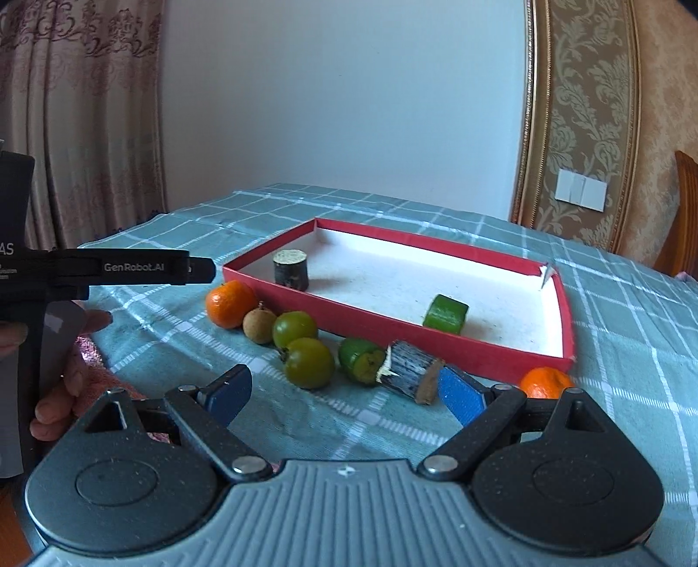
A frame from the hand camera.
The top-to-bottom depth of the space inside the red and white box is 1.2 in.
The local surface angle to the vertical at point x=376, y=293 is 89°.
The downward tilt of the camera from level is 28°.
